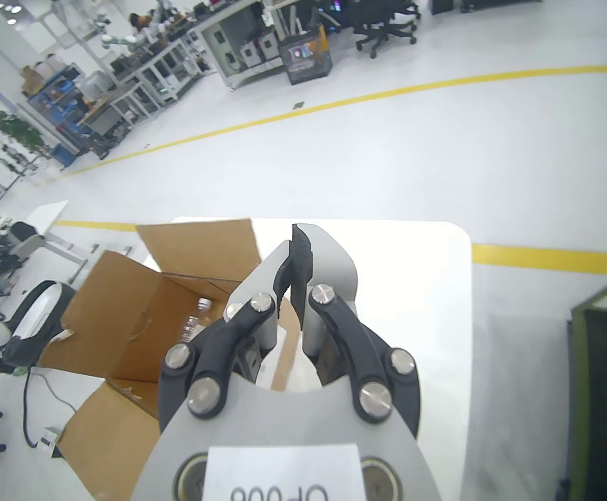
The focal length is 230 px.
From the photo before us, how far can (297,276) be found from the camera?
117 millimetres

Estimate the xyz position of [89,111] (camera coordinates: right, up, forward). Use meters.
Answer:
(-4.056, 2.668, 4.289)

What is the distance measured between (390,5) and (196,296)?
310.8 cm

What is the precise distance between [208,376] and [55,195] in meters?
6.624

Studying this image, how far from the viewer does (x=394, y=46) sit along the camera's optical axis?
2.247 m

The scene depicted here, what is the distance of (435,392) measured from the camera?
34.0 cm

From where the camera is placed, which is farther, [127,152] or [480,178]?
[127,152]

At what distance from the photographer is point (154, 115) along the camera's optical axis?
4475 millimetres

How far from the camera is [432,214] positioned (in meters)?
1.151

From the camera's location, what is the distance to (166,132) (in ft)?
11.812

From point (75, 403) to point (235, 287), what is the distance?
6.241 ft

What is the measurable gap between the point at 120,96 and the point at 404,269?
5.828 m

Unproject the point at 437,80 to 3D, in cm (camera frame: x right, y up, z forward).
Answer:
(117.0, 131.2, 168.8)

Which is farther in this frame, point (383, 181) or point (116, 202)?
point (116, 202)

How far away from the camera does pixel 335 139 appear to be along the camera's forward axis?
1.783 meters

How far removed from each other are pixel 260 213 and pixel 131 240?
146.6 centimetres

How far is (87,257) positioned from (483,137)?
3136 millimetres

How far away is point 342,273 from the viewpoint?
0.097 m

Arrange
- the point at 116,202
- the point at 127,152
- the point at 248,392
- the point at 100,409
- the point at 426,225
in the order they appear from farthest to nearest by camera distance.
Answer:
the point at 127,152 → the point at 116,202 → the point at 426,225 → the point at 100,409 → the point at 248,392

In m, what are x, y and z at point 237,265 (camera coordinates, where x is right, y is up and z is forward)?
(-0.095, -0.037, 0.388)

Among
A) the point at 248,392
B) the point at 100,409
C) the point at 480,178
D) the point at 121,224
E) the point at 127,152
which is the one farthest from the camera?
the point at 127,152

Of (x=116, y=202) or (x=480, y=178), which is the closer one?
(x=480, y=178)

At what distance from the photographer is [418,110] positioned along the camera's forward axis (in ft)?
5.212
